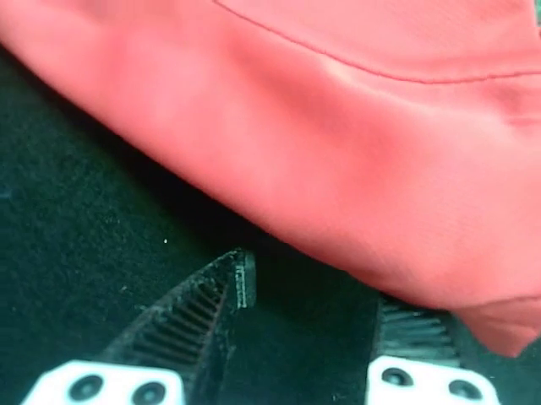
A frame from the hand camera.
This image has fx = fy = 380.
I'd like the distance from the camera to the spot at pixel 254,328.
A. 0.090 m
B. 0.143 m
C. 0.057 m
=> B. 0.143 m
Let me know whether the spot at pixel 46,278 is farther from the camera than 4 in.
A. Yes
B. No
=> A. Yes
